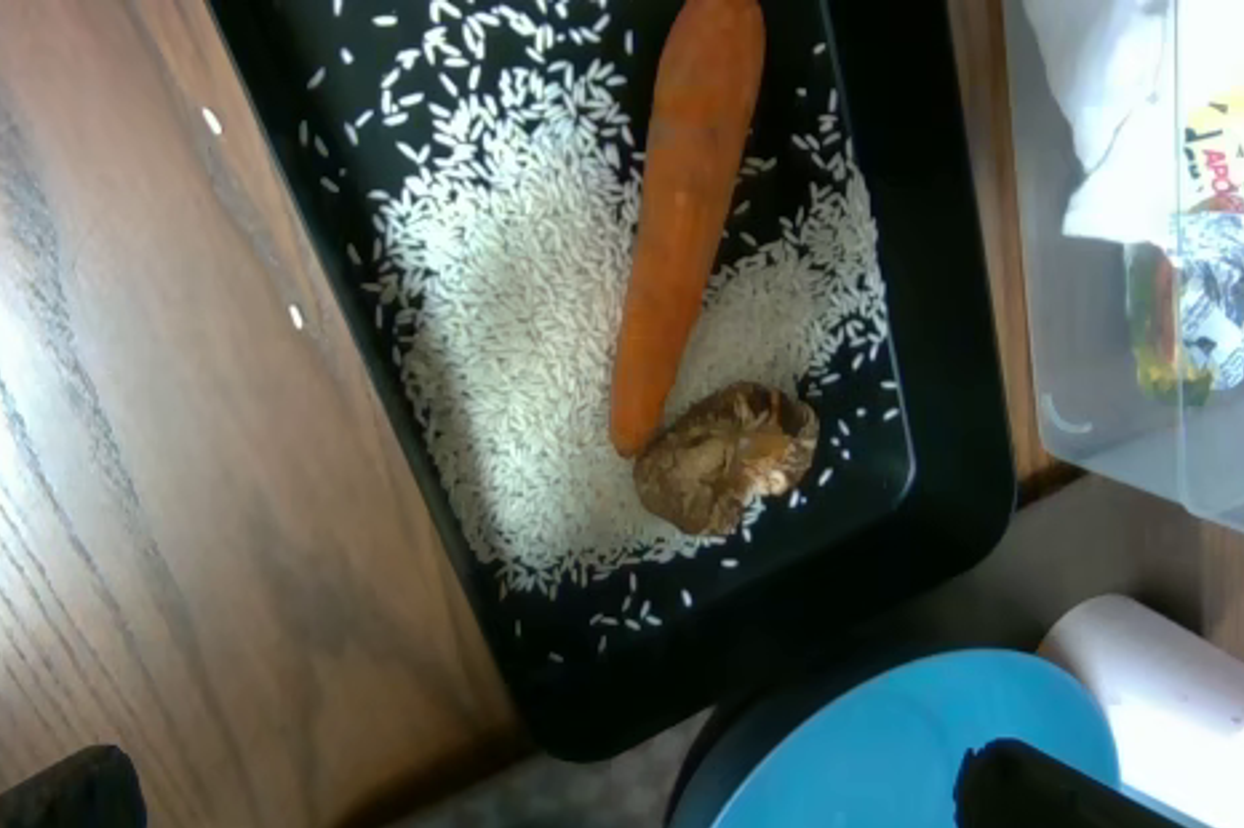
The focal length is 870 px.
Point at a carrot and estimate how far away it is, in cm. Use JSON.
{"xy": [716, 44], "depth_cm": 23.4}
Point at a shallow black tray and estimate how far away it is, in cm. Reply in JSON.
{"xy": [847, 551], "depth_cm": 32.7}
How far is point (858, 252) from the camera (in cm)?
29.4
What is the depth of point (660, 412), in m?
0.276
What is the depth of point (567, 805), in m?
0.325
